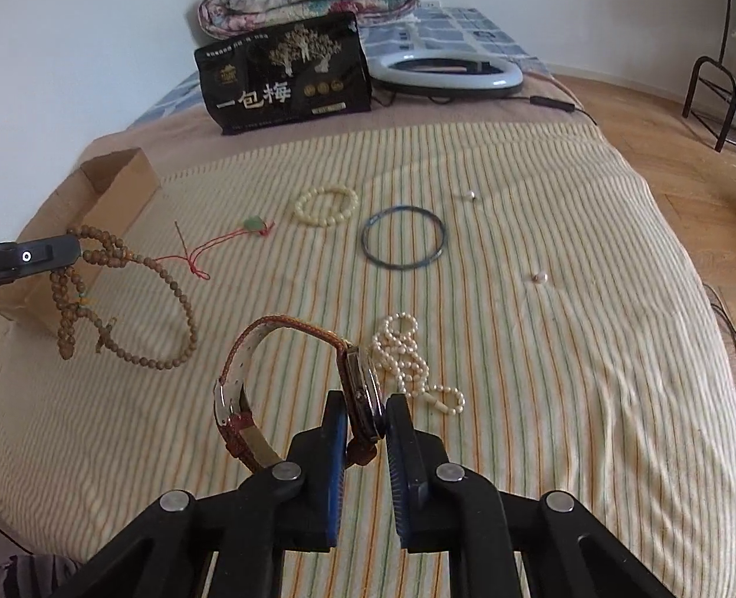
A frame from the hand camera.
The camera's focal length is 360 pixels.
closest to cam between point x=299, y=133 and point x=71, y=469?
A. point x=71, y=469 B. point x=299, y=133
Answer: A. point x=71, y=469
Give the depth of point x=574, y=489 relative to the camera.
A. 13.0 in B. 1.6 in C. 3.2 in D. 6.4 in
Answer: D. 6.4 in
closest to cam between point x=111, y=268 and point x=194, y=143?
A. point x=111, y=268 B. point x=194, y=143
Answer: A. point x=111, y=268
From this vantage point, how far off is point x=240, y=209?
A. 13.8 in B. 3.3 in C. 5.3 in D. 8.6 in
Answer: A. 13.8 in
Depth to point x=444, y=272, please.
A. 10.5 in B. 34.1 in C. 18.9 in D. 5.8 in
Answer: A. 10.5 in
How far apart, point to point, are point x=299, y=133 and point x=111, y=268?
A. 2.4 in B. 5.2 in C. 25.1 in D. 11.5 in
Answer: D. 11.5 in
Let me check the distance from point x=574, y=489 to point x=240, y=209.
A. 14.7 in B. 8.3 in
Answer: A. 14.7 in
